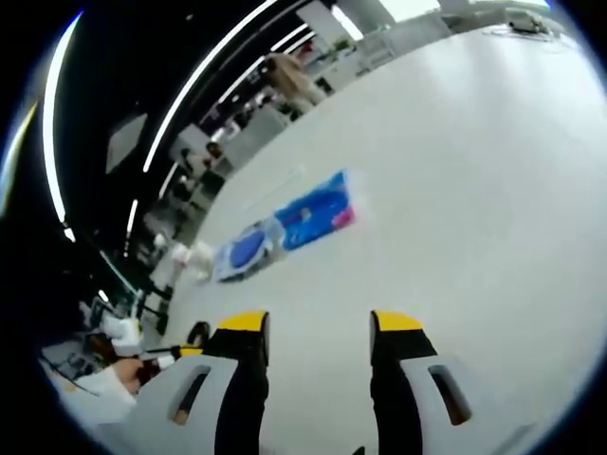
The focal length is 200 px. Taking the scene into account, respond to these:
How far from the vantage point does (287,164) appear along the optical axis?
54.7cm

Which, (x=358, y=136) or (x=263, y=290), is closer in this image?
(x=263, y=290)

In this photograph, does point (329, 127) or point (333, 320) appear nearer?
point (333, 320)

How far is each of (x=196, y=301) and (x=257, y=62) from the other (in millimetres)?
5621

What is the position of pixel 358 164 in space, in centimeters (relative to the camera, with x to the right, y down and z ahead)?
(7.4, -9.6, 31.9)

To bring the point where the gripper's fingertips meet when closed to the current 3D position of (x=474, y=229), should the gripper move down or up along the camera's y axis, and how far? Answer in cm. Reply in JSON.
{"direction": "up", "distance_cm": 4.8}

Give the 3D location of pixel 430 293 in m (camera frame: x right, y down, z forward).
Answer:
(0.096, 0.059, 0.140)

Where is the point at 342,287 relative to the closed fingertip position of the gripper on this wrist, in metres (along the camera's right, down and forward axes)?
(0.019, 0.014, 0.075)

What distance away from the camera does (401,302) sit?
0.499 feet

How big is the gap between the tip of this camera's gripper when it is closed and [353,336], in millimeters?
64

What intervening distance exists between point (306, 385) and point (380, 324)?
13.4 centimetres

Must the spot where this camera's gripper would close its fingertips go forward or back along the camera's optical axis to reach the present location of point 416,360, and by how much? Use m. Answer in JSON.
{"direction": "back", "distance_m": 0.071}

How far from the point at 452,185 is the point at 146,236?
18.272ft

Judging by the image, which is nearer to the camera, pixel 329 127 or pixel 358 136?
pixel 358 136

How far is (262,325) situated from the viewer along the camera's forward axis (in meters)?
0.08

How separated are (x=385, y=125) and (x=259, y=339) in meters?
0.39

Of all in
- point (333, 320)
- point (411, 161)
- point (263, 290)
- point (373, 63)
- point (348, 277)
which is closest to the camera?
point (333, 320)

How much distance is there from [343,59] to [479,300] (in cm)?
332.3

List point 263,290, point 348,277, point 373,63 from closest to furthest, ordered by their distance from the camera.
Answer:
point 348,277 → point 263,290 → point 373,63

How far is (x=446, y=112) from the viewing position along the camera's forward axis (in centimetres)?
24.5

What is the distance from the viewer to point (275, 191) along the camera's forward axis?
486 millimetres

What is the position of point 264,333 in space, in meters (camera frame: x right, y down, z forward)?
(-0.022, 0.049, 0.078)

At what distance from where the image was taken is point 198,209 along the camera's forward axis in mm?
4051

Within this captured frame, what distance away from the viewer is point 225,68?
3.67m

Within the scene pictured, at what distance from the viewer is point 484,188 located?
0.15m

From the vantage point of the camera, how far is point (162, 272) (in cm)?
177.9

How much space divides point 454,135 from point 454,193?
110mm
